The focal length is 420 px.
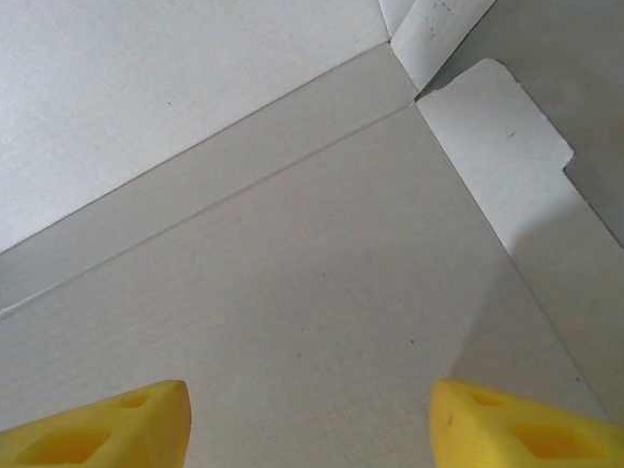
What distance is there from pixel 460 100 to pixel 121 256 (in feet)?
0.40

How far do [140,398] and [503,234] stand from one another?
9.1 cm

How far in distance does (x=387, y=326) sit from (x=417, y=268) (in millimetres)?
17

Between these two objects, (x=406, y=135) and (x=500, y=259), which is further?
(x=406, y=135)

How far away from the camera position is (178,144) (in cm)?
15.3

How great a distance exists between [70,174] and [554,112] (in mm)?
156

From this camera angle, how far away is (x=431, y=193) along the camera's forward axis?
11.7 centimetres

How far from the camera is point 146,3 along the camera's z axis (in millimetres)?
111

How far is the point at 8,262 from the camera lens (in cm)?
16.8

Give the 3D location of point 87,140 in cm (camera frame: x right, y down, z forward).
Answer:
(-7.5, -3.1, 14.0)

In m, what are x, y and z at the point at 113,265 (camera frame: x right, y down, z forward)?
(-0.070, 0.011, 0.148)

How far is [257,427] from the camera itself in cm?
10.9

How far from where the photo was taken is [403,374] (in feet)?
0.33

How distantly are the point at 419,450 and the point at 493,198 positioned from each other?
2.56 inches

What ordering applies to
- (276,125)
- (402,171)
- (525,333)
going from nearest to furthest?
(525,333) → (402,171) → (276,125)

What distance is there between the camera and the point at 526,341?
0.313ft

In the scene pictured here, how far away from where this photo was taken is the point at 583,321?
0.09m

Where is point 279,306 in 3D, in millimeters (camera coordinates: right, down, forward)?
(-9, 21, 120)

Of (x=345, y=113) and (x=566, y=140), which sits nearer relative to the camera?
(x=566, y=140)

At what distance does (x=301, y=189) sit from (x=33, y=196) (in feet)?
0.33

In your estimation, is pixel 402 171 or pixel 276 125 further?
pixel 276 125

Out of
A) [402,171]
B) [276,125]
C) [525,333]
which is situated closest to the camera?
[525,333]

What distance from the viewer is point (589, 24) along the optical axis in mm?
120
